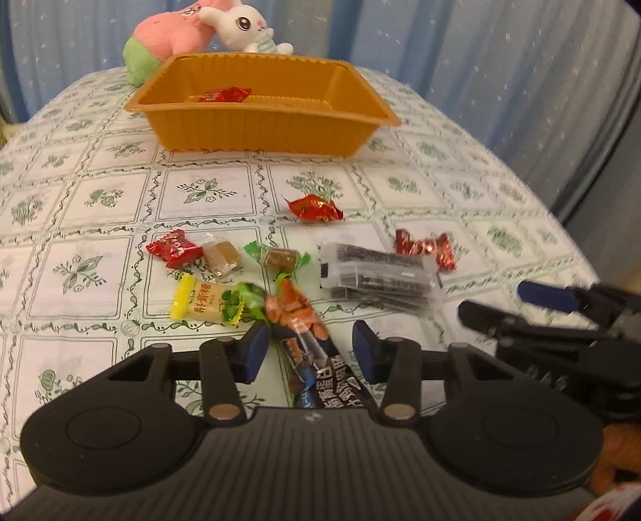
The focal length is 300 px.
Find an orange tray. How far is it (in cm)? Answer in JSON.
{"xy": [261, 124], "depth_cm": 26.2}
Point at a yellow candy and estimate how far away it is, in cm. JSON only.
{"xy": [198, 304], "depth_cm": 16.4}
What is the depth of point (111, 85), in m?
0.408
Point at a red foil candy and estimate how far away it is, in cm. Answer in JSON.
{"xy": [316, 209], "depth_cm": 22.7}
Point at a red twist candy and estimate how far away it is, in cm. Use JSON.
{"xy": [424, 250], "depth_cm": 22.2}
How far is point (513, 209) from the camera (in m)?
0.327
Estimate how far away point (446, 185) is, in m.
0.326
